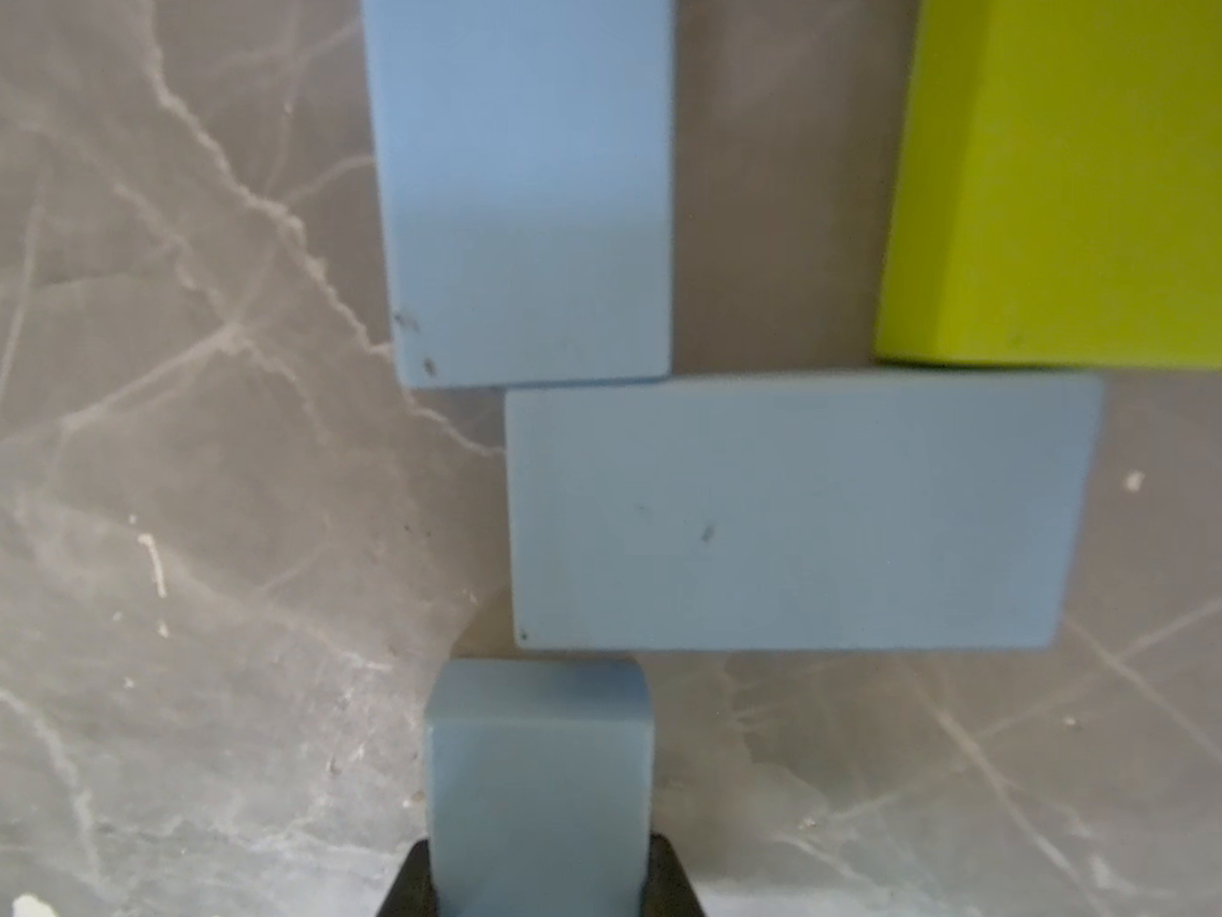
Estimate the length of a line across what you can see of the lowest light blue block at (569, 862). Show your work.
Real span ≈ 2.7 cm
Endpoints: (432, 862), (646, 862)
Span in the image = 646 − 432 = 214 px
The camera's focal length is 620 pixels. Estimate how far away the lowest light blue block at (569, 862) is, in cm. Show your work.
Distance from the camera = focal length × real span / span in the image = 620 × 2.7 / 214 = 7.8 cm
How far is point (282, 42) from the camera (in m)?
0.069
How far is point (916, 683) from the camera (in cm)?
8.6
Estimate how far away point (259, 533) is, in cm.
8.5
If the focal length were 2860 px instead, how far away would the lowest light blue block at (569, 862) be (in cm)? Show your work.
Distance from the camera = focal length × real span / span in the image = 2860 × 2.7 / 214 = 36.1 cm
